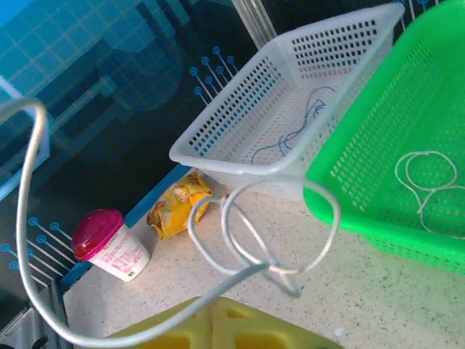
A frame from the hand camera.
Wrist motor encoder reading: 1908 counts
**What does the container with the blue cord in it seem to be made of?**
Plastic

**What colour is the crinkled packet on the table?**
Yellow-orange

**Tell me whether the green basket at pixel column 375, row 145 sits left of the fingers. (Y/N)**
N

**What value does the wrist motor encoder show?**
1908 counts

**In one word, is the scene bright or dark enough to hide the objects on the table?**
Bright

